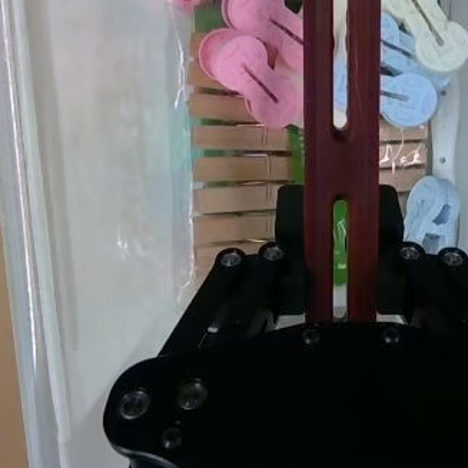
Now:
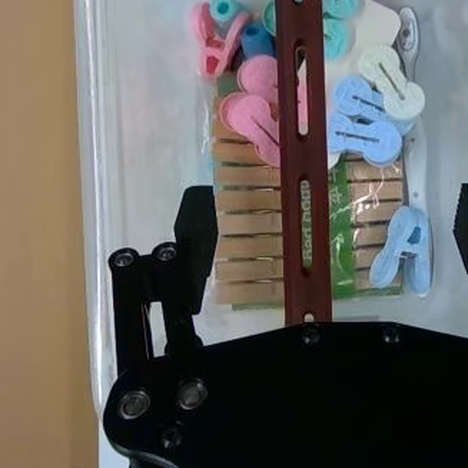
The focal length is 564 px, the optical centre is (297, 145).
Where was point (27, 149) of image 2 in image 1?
out of view
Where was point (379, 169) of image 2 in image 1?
[400, 129]
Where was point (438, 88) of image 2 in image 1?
out of view
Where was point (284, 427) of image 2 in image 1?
on the gripper
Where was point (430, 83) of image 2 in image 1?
out of view
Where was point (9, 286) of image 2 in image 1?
out of view
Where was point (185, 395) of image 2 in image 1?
on the gripper
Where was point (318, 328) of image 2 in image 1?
on the gripper
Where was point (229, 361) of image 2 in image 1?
on the gripper
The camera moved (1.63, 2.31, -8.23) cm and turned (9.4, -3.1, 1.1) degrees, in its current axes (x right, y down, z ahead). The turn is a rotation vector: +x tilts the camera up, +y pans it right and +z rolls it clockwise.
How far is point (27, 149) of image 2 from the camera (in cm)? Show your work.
Match in image 1: out of view, so can't triangulate
Depth ≈ 44.2 cm
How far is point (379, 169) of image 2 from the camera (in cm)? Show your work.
Match in image 1: (400, 129)
Lens distortion: small
Corrected for the turn = (400, 129) rotated by (-9.4, 3.1, -1.1) degrees = (434, 220)
Parallax in x = 434 − 379 = 55 px
Pixels from centre = 434 − 297 = 137 px
Depth = (focal length × move right − pixels from centre × move ahead) ÷ parallax = (564 × 1.63 − 137 × (-8.23)) ÷ 55 = (919.32 − (-1127.51)) ÷ 55 = 2046.83 ÷ 55 = 37.2 cm
